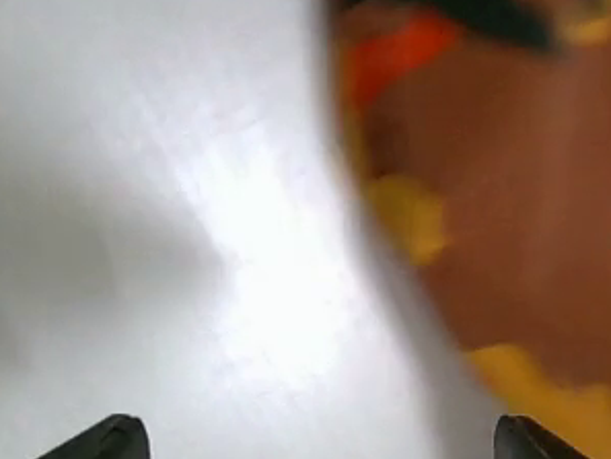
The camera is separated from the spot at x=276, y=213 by 188 millimeters.
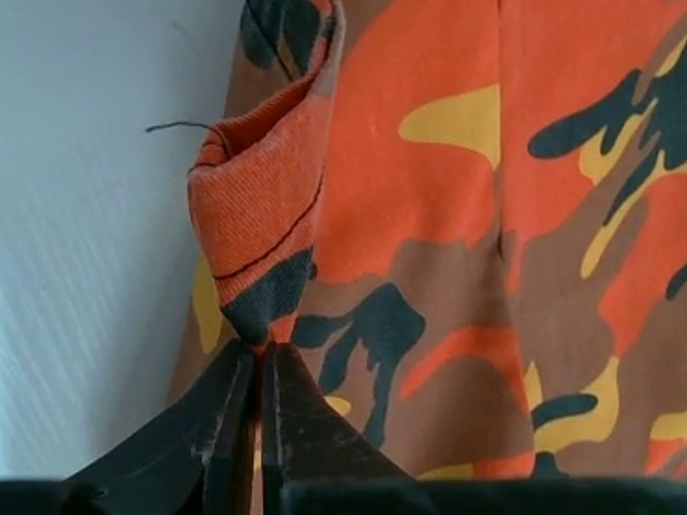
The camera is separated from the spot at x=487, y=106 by 241 millimeters.
